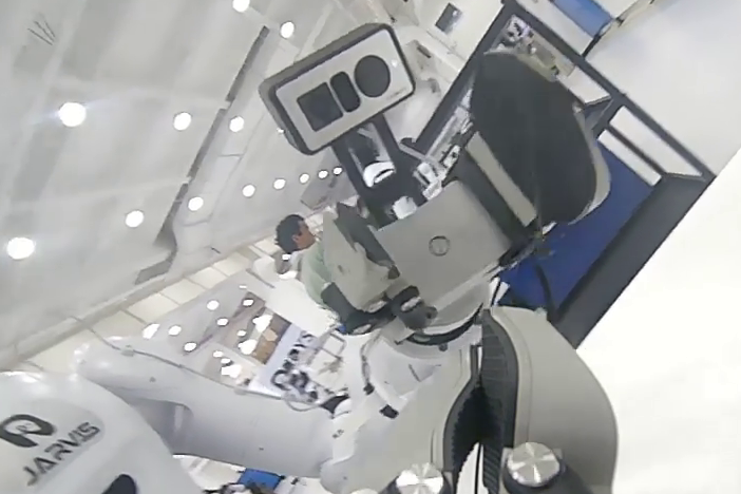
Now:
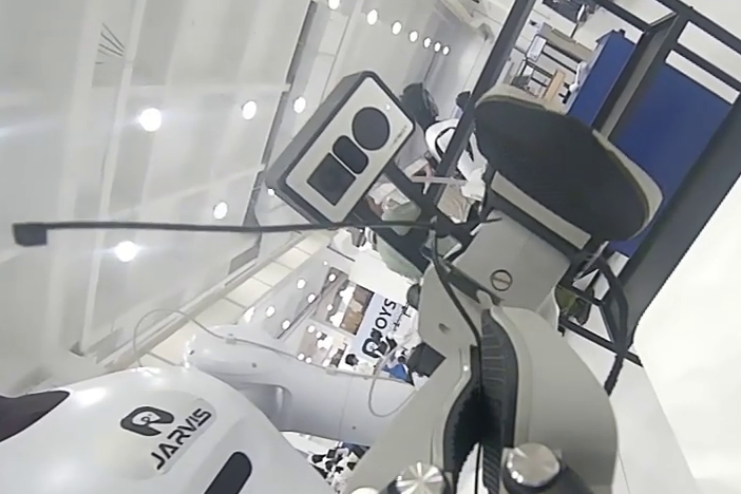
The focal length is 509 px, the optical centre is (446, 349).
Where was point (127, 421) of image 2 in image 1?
[0, 428]
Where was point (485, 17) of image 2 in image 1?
[434, 72]
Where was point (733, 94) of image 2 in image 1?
[654, 177]
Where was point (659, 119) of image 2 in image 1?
hidden
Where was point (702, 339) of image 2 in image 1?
[613, 395]
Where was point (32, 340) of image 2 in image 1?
out of view
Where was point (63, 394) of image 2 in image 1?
out of view
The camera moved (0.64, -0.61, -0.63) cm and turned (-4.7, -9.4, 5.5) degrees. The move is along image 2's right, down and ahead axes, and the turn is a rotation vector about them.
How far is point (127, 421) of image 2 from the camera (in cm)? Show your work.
Same point in image 1: (0, 428)
Lens distortion: too large to triangulate
Depth by eye: about 38.0 cm
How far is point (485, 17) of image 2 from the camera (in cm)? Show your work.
Same point in image 1: (434, 72)
Lens distortion: too large to triangulate
Depth by eye: about 587.7 cm
